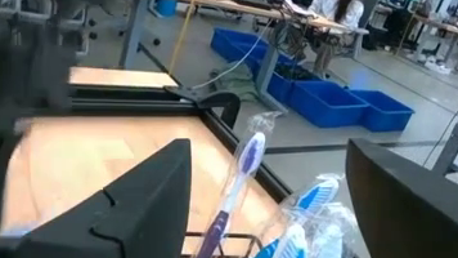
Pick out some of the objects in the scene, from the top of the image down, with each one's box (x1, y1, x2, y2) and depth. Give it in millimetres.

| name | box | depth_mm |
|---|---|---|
| blue plastic bin | [210, 28, 266, 62] | 3700 |
| blue plastic bin | [288, 81, 369, 128] | 3132 |
| blue plastic bin | [350, 90, 414, 132] | 3315 |

